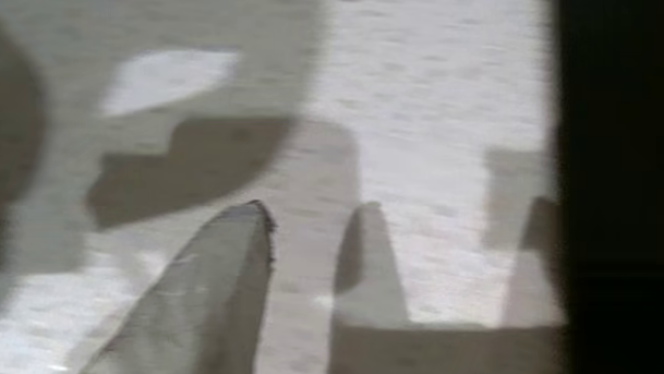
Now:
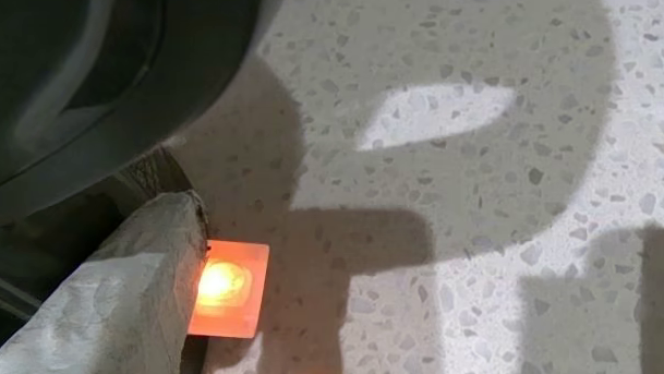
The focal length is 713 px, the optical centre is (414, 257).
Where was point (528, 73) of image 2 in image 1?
[241, 40]
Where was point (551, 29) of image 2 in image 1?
out of view
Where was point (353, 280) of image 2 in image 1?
[88, 240]
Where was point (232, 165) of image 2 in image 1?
out of view
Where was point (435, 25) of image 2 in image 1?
out of view
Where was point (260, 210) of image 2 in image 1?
[4, 182]
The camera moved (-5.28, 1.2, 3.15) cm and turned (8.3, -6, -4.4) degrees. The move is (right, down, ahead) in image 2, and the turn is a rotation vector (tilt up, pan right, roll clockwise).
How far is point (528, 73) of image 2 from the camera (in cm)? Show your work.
Match in image 1: (241, 40)
Lens distortion: small
Without the rotation = (241, 40) rotated by (-8.3, 6, 4.4) degrees = (335, 143)
Disparity in x = 335 − 528 = -193 px
Pixels from centre = 335 − 414 = -79 px
Depth = (focal length × move right − pixels from centre × move ahead) ÷ disparity = (713 × (-5.28) − (-79) × 3.15) ÷ (-193) = (-3764.64 − (-248.85)) ÷ (-193) = -3515.79 ÷ (-193) = 18.2 cm
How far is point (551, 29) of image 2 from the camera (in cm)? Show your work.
Match in image 1: out of view, so can't triangulate
Estimated depth ≈ 18.5 cm
